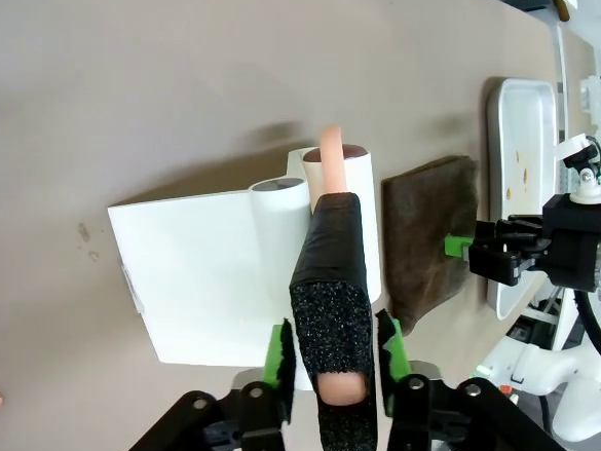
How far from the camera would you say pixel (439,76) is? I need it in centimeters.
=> 35.0 cm
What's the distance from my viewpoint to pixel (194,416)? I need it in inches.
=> 3.4 in
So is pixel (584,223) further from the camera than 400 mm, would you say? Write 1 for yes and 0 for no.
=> 0
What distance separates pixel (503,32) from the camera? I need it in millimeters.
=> 445 mm
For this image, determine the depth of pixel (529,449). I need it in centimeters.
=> 6.3 cm
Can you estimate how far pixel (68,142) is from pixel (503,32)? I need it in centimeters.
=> 56.2 cm
